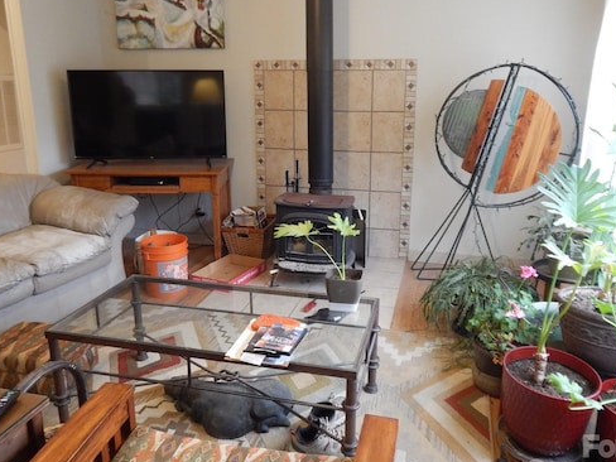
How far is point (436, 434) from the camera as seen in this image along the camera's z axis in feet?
6.46

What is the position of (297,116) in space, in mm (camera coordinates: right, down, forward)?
(-82, -879, 3776)

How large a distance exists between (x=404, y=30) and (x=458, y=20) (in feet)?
1.21

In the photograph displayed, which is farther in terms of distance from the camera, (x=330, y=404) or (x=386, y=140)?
(x=386, y=140)

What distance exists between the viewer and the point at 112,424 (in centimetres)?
137

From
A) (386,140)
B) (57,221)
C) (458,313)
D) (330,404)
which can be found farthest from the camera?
(386,140)

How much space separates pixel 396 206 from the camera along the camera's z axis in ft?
12.4

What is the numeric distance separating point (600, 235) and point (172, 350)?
1679mm

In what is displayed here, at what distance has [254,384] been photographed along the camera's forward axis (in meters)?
2.07

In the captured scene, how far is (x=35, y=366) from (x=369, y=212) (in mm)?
2496

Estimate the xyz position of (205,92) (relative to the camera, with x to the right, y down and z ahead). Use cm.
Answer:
(-76, -103, 364)

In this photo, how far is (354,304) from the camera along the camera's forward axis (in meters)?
2.04

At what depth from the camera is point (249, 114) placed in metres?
3.87

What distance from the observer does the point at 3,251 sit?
8.79 ft

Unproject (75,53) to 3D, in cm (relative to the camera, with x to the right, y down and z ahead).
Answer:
(-178, -135, 373)

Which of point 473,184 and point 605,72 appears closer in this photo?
point 605,72

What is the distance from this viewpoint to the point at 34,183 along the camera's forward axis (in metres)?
3.24

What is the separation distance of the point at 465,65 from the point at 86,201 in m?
2.68

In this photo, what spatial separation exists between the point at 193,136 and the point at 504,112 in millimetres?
2216

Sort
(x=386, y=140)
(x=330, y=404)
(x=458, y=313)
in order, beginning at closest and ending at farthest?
(x=330, y=404) < (x=458, y=313) < (x=386, y=140)

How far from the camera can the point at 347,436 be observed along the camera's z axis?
63.5 inches

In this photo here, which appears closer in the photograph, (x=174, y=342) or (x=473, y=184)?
(x=174, y=342)

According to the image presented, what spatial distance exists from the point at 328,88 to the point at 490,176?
50.3 inches
